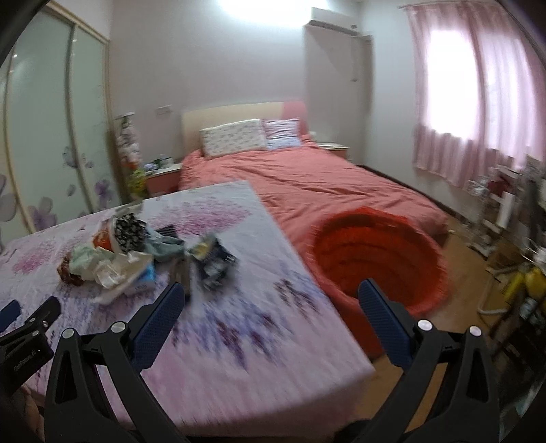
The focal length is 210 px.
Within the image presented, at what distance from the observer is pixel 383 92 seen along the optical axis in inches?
87.56

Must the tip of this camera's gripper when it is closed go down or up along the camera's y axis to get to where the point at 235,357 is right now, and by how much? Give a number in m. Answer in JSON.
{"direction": "down", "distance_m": 0.100}

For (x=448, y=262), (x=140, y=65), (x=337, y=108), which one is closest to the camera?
(x=448, y=262)

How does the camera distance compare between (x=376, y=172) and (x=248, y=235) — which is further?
(x=376, y=172)

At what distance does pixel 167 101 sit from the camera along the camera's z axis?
181.8 centimetres

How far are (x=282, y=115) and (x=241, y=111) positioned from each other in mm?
487

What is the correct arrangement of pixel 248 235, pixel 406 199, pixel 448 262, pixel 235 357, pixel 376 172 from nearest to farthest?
pixel 235 357 → pixel 248 235 → pixel 406 199 → pixel 448 262 → pixel 376 172

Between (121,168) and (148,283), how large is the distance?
94.43 inches

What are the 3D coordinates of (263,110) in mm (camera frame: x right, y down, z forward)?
(-106, -1278, 2172)

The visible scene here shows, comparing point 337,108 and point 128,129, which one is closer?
point 128,129

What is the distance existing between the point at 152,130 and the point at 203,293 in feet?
7.718

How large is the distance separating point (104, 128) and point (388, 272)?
101.79 inches

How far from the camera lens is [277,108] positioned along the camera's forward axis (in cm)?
221.3

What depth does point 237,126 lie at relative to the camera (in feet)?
6.734

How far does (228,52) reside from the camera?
176.3 cm

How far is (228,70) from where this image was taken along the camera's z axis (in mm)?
1878

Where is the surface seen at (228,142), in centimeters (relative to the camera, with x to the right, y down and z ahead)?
(-45.5, -82.1, 202.1)

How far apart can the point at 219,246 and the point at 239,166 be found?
1.524m

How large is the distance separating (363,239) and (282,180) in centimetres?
99.3

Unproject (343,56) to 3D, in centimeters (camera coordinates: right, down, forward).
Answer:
(98.7, -232.9, 214.1)

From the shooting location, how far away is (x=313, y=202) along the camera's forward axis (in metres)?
1.051

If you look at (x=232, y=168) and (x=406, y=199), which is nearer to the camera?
(x=406, y=199)

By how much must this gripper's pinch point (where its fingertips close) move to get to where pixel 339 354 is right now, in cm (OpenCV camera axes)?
(6.5, 9.7, 4.5)

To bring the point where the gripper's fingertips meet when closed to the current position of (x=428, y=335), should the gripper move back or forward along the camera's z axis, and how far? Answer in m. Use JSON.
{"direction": "back", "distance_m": 0.076}

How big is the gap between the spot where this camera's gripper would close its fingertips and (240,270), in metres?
0.174

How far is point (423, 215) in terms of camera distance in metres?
0.895

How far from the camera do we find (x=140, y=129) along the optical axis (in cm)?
184.0
